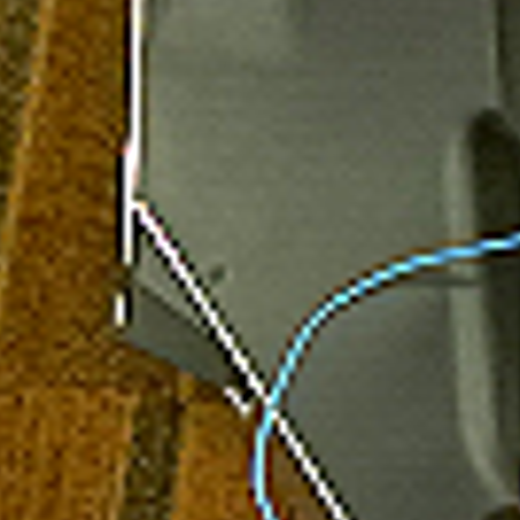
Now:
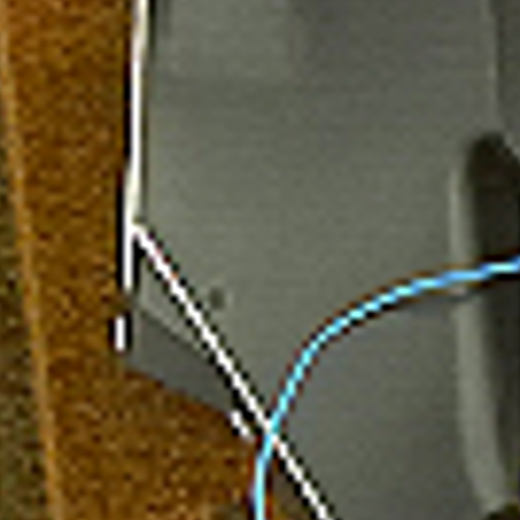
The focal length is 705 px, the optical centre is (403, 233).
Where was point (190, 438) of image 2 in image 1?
hidden
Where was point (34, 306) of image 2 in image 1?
[23, 154]
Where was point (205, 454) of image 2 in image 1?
hidden
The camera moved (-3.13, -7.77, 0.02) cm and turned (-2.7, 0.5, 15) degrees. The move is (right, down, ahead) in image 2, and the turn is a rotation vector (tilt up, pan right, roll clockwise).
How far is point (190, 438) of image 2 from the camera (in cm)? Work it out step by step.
In image 1: hidden, so can't triangulate
Depth by eye ≈ 68.2 cm
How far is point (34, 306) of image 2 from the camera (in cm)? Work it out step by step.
In image 1: (23, 154)
Lens distortion: small
Corrected for the turn = (23, 154) rotated by (2.7, -0.5, -15) degrees = (2, 223)
Disparity in y = 223 - 306 = -83 px
Pixels from centre = 223 - 233 = -10 px
Depth = (focal length × move down - pixels from centre × move ahead) / disparity = (705 × (-7.77) - (-10) × 0.02) / (-83) = (-5477.85 - (-0.2)) / (-83) = -5477.65 / (-83) = 66.0 cm
